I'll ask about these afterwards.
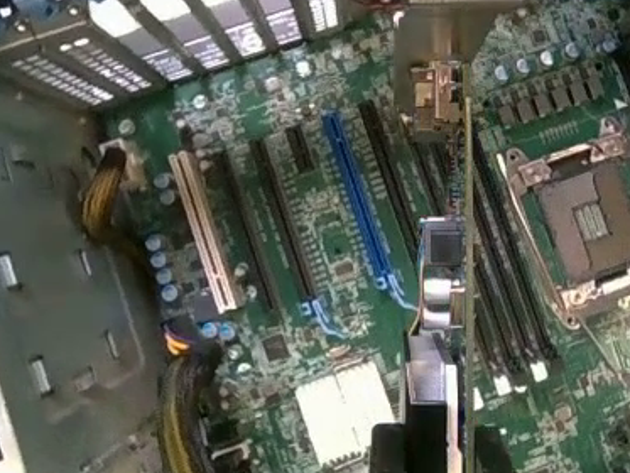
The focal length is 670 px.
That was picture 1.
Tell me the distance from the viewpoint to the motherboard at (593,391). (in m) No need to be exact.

0.34

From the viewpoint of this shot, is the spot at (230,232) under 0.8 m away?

Yes

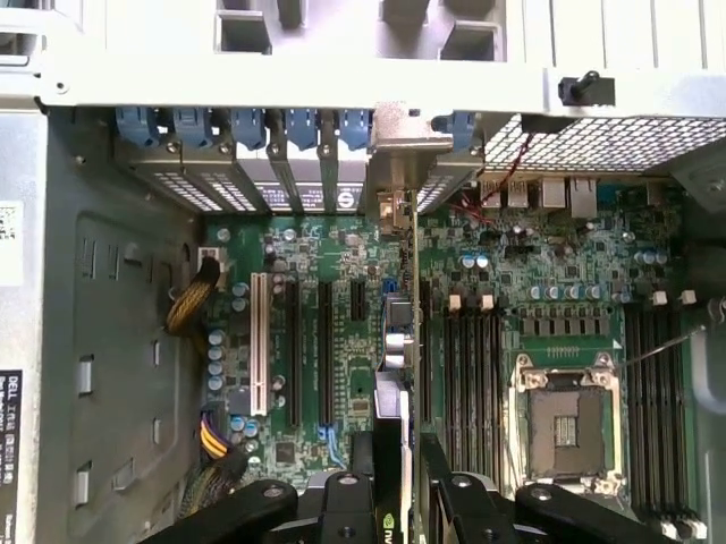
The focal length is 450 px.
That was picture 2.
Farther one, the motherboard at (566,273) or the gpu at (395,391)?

motherboard

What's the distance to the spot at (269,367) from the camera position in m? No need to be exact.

0.28

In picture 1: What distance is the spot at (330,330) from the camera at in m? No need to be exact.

0.35

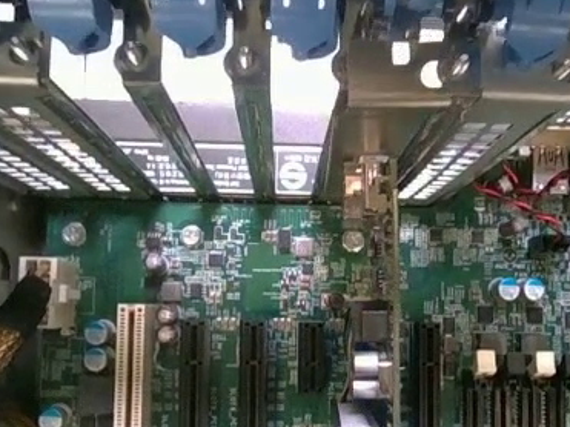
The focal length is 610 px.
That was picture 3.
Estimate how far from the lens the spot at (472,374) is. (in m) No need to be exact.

0.21

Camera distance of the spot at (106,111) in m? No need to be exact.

0.14

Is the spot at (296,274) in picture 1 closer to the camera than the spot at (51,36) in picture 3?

No

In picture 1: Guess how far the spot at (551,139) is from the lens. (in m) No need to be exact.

0.35

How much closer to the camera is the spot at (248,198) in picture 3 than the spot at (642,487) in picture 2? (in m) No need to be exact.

0.07

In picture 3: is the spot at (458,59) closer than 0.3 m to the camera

Yes

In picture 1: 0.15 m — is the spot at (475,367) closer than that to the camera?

No

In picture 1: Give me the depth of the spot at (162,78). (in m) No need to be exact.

0.35

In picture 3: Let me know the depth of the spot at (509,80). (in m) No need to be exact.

0.12

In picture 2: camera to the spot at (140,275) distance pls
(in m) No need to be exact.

0.20

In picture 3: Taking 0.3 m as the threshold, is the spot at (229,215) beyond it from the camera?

No

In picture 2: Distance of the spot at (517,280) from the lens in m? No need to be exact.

0.30

